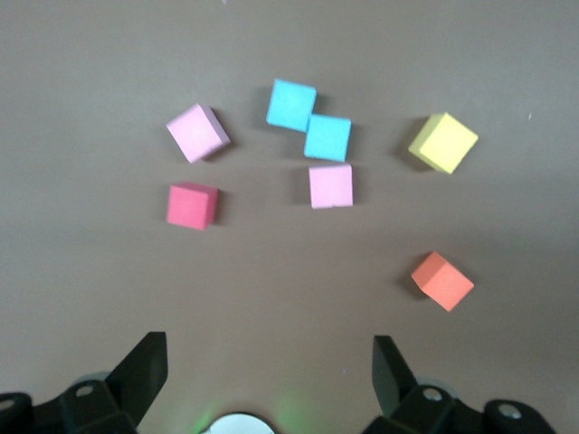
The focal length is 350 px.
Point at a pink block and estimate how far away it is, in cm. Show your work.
Pixel: (197, 133)
Opposite edges: (185, 112), (210, 153)
Size in pixels = √((210 - 185)² + (153 - 112)²) = 48 px
Physical size ≈ 6.8 cm
Distance from the camera = focal length · physical size / size in pixels = 350 · 6.8 / 48 = 49.6 cm
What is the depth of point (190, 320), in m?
0.657
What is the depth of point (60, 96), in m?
0.571
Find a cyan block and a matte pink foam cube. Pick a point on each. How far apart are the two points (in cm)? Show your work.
Cyan block: pixel (292, 101), depth ≈ 50.1 cm
Matte pink foam cube: pixel (330, 181), depth ≈ 52.5 cm
Gap in the image plane ≈ 12.5 cm
Depth gap = 52.5 - 50.1 = 2.4 cm
Distance = √(gap in the image plane² + depth gap²) = √(12.5² + 2.4²) = 12.7 cm
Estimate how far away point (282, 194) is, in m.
0.593
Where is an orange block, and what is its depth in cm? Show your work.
Pixel: (437, 276)
Opposite edges: (429, 295), (454, 267)
Size in pixels = √((454 - 429)² + (295 - 267)²) = 38 px
Physical size ≈ 6.0 cm
Distance from the camera = focal length · physical size / size in pixels = 350 · 6.0 / 38 = 55.3 cm
